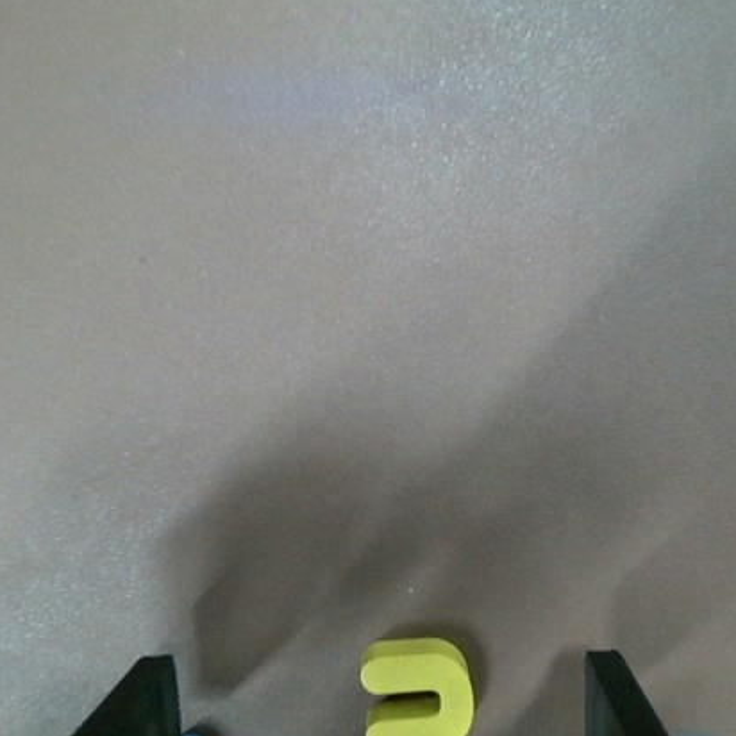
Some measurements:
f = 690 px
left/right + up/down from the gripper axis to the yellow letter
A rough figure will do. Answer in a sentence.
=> To face the yellow letter head-on, the hand should translate 1cm to the right and 0cm down.
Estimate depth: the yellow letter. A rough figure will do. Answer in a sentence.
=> In camera coordinates, the yellow letter has a depth of 16cm.
